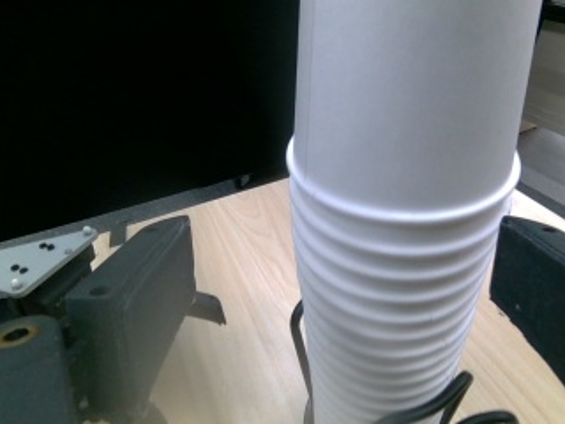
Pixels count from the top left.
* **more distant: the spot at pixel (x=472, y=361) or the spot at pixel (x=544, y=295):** the spot at pixel (x=472, y=361)
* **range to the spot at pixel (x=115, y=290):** 6.7 centimeters
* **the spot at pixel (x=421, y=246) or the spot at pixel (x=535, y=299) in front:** the spot at pixel (x=535, y=299)
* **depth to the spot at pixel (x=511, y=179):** 12.8 centimeters
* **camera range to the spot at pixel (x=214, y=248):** 48.6 centimeters
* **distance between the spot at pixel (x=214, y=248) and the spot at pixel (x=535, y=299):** 42.9 centimeters
